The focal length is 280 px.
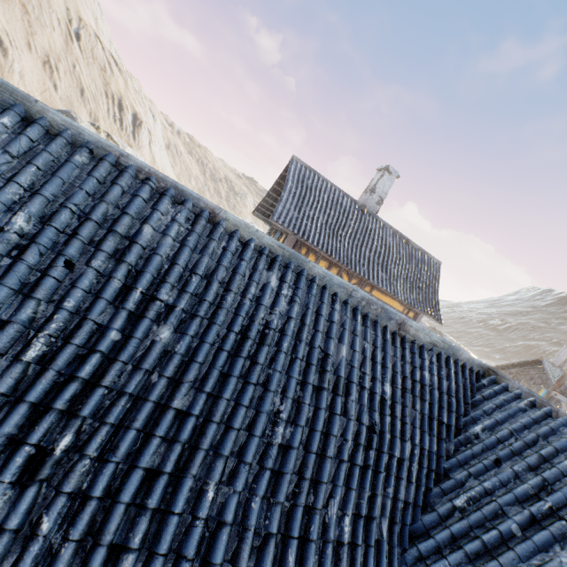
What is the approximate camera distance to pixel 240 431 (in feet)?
8.40

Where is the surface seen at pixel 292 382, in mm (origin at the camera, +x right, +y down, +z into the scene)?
(94, 1003, 2879)

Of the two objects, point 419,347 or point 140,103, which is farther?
point 140,103

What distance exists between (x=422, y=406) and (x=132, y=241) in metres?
3.94

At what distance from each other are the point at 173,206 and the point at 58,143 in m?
1.03

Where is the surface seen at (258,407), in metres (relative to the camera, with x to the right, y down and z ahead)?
(-0.24, 1.18, 2.68)

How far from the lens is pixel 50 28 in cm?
4556

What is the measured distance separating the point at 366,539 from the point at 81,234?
12.8 feet

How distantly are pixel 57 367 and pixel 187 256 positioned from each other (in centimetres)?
131

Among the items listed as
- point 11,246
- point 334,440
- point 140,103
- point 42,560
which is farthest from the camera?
point 140,103

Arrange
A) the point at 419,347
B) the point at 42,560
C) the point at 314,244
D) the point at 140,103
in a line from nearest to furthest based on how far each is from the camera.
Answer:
1. the point at 42,560
2. the point at 419,347
3. the point at 314,244
4. the point at 140,103

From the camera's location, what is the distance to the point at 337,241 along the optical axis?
12.2 metres

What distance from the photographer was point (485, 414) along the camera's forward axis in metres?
4.03

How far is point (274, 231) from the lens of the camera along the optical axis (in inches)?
557

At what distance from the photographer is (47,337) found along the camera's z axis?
2.04 meters

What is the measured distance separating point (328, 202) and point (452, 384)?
10155mm

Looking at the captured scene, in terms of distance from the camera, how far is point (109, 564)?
6.03 feet

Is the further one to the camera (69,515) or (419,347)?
(419,347)

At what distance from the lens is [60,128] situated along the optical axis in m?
2.51

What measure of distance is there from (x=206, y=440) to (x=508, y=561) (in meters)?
3.10

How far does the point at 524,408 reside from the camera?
3908 mm

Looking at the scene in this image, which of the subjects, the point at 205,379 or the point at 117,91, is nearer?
the point at 205,379

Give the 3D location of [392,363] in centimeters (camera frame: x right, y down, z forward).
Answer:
(144, 106, 374)
